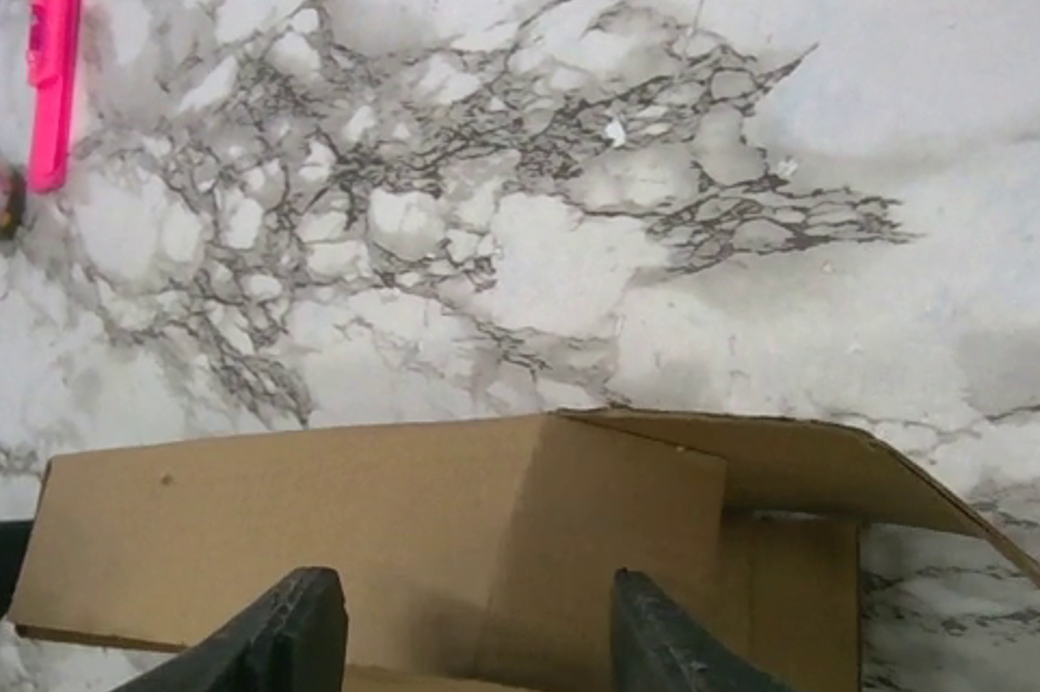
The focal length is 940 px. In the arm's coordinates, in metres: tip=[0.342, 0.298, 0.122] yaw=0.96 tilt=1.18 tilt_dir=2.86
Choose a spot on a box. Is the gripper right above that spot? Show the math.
Box: pixel (478, 520)
Where the gripper would land: (495, 591)
Gap right in the picture ≈ -0.005 m
Gap up in the picture ≈ 0.012 m
Picture right, in the arm's axes = (cos(yaw), sin(yaw)) = (cos(0.96), sin(0.96)) = (0.574, 0.819)
Picture up, in the arm's axes = (-sin(yaw), cos(yaw)) = (-0.819, 0.574)
Move = gap right × picture right + gap up × picture up = -0.005 × (0.574, 0.819) + 0.012 × (-0.819, 0.574) = (-0.013, 0.003) m
Target = tip + move = (0.342, 0.298) + (-0.013, 0.003) = (0.329, 0.301) m
Length of the move = √((-0.013)² + 0.003²) = 0.013 m
Lined up (within 0.02 m)? 0.013 < 0.02, so yes
